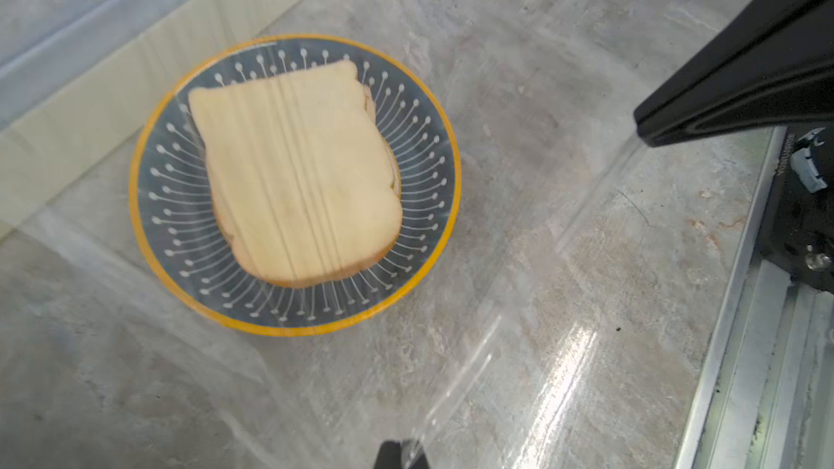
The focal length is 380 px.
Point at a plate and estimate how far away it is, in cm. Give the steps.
Position in the image: (183, 245)
Edge pixels: (129, 185), (460, 185)
Size in the image = 460 - 129 = 331 px
Actual size ≈ 20.4 cm
Depth = focal length · actual size / size in the image = 380 · 20.4 / 331 = 23.4 cm
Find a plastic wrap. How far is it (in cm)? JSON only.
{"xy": [537, 97], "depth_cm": 32.1}
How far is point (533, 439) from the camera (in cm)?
22.7
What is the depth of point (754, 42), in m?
0.11
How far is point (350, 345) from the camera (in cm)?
23.6
